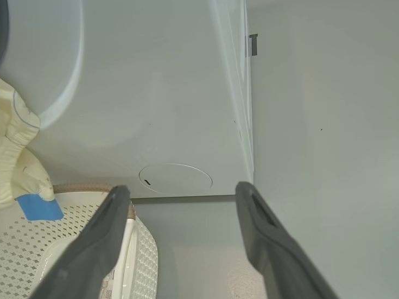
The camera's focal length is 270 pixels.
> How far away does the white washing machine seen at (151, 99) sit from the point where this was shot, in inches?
9.7 in
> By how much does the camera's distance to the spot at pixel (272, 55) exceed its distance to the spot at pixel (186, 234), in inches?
6.9 in
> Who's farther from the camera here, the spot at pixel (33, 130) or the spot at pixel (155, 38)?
the spot at pixel (33, 130)
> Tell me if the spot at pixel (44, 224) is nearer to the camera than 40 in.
yes
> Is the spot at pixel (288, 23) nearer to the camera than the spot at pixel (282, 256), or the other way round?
the spot at pixel (282, 256)
